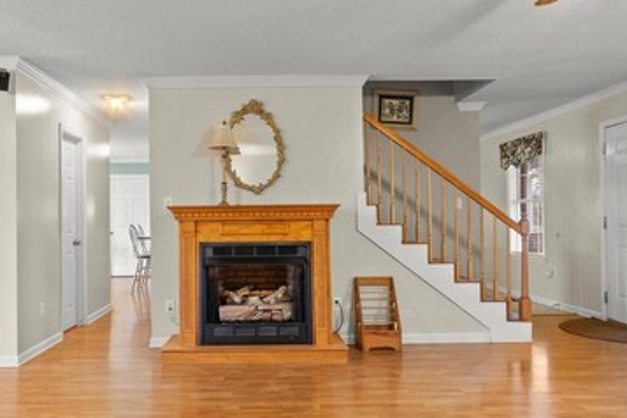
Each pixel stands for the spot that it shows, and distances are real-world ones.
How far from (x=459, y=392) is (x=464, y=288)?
1.73 meters

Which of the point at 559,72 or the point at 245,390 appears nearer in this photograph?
the point at 245,390

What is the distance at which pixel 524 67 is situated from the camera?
5331 millimetres

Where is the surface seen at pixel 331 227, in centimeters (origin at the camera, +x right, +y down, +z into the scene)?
(14, 16, 534)

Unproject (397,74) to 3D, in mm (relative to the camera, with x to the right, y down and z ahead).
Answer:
(722, -1181, 5343)

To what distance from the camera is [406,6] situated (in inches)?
143

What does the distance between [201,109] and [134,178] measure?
7.41 metres

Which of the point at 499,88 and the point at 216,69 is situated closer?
the point at 216,69

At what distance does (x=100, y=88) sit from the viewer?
5494 millimetres

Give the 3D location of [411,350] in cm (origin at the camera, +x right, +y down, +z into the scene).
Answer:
(81, 120, 513)

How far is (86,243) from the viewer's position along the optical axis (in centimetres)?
630

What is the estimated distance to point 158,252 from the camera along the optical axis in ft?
16.9

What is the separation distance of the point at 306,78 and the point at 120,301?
4.64 m

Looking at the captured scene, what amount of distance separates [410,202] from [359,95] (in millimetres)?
1359

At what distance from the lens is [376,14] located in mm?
3767

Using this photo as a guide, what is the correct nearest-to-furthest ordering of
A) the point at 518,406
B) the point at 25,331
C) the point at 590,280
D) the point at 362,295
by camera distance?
the point at 518,406, the point at 25,331, the point at 362,295, the point at 590,280

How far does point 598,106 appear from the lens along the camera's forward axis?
665cm

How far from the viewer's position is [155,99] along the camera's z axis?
17.1ft

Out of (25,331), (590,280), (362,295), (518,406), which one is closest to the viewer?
(518,406)

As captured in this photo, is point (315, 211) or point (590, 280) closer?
point (315, 211)

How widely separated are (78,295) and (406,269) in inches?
135

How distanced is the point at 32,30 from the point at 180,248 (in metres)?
1.99

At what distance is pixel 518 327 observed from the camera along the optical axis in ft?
18.0
